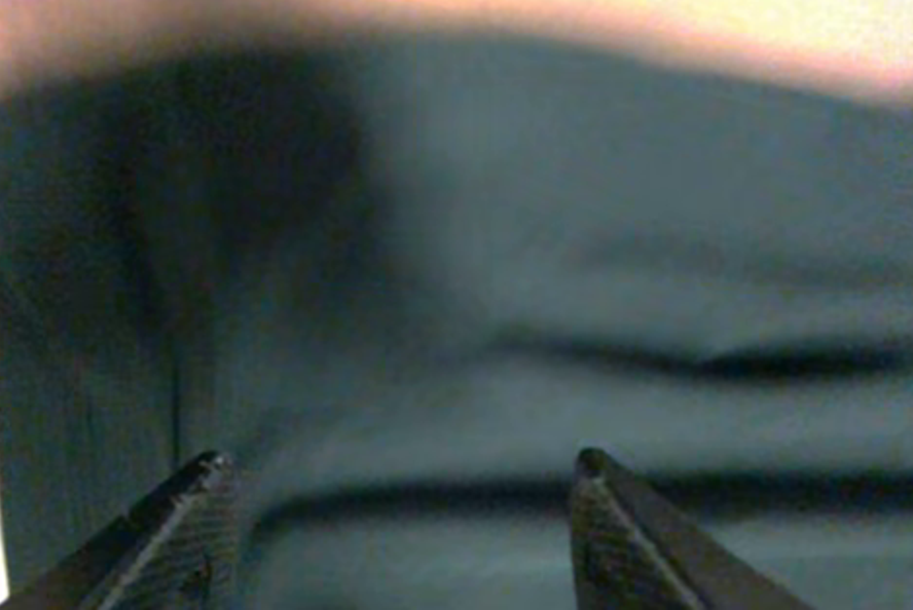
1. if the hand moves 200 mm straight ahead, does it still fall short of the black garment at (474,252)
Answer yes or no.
no
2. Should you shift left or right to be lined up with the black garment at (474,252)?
From what I can see, right.
